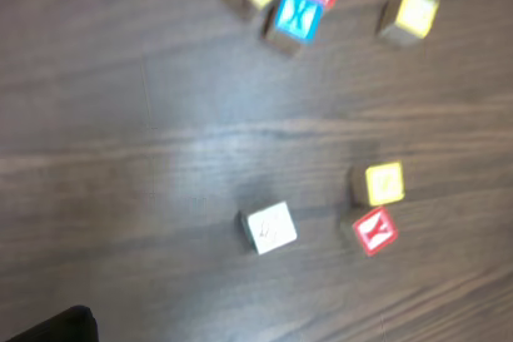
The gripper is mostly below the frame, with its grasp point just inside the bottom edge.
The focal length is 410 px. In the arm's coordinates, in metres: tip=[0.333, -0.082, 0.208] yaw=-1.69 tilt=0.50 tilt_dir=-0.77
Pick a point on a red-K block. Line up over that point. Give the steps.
Red-K block: at (373, 227)
Going straight down, the gripper lands at: (207, 211)
Gap right in the picture ≈ 0.122 m
Gap up in the picture ≈ -0.013 m
Picture right, in the arm's axes = (cos(yaw), sin(yaw)) = (cos(-1.69), sin(-1.69)) = (-0.119, -0.993)
Picture up, in the arm's axes = (-sin(yaw), cos(yaw)) = (0.993, -0.119)
Move = gap right × picture right + gap up × picture up = 0.122 × (-0.119, -0.993) + (-0.013) × (0.993, -0.119) = (-0.027, -0.120) m
Goal = tip + move = (0.333, -0.082) + (-0.027, -0.120) = (0.306, -0.202) m
Distance to move = √((-0.027)² + (-0.120)²) = 0.123 m
Lined up before moving (within 0.02 m)? 0.123 ≥ 0.02, so no
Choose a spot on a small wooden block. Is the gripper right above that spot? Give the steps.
Small wooden block: at (409, 13)
Going straight down, the gripper lands at: (207, 211)
Gap right in the picture ≈ 0.154 m
Gap up in the picture ≈ 0.155 m
Picture right, in the arm's axes = (cos(yaw), sin(yaw)) = (cos(-1.69), sin(-1.69)) = (-0.119, -0.993)
Picture up, in the arm's axes = (-sin(yaw), cos(yaw)) = (0.993, -0.119)
Move = gap right × picture right + gap up × picture up = 0.154 × (-0.119, -0.993) + 0.155 × (0.993, -0.119) = (0.136, -0.171) m
Goal = tip + move = (0.333, -0.082) + (0.136, -0.171) = (0.469, -0.253) m
Distance to move = √(0.136² + (-0.171)²) = 0.218 m
Lined up (within 0.02 m)? 0.218 ≥ 0.02, so no
